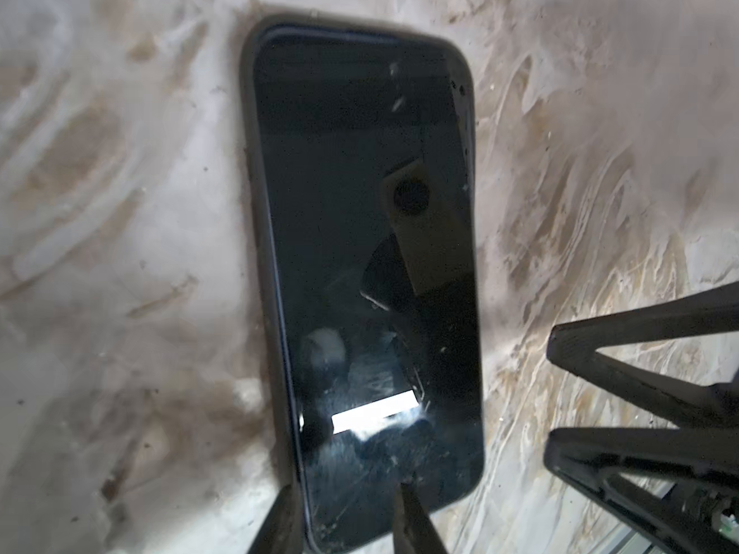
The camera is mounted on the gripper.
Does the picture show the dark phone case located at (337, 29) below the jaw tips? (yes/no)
No
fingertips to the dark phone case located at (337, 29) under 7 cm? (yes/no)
No
